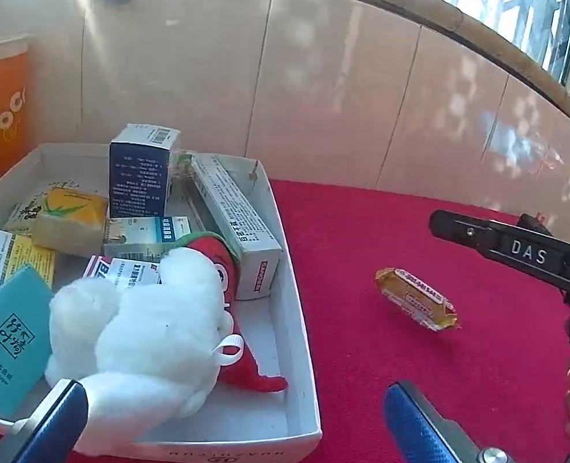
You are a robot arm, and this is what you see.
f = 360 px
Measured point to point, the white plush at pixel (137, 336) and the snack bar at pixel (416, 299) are 20.4 centimeters apart.
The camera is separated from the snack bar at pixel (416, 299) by 25.6 centimeters.
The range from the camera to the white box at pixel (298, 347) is 19.1 centimeters.
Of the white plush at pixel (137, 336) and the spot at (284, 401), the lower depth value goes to the white plush at pixel (137, 336).
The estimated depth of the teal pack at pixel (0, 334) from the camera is 13.0 centimeters.
